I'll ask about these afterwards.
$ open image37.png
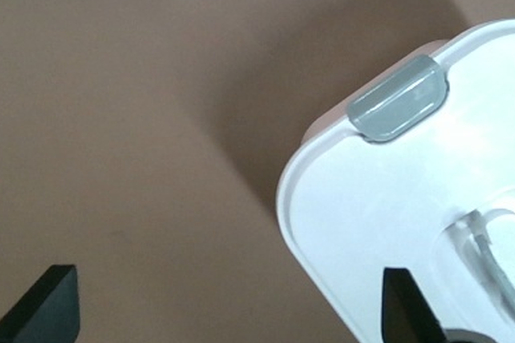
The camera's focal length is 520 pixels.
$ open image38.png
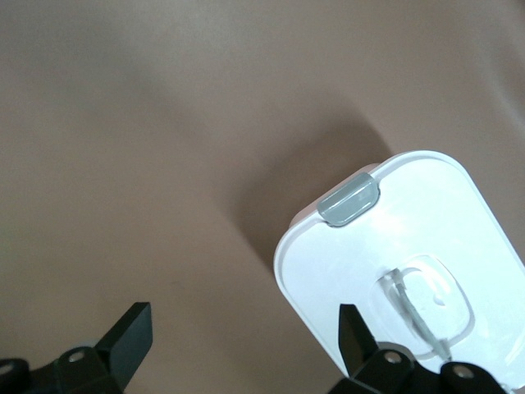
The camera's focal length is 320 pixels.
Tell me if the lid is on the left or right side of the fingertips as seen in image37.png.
right

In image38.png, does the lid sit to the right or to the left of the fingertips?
right

